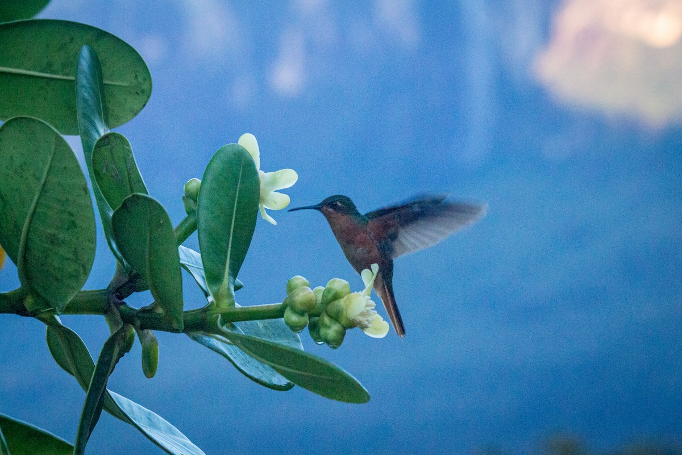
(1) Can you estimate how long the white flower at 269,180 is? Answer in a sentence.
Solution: It comes to about 46 millimeters.
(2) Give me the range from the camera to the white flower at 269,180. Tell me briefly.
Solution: About 492 millimeters from the camera.
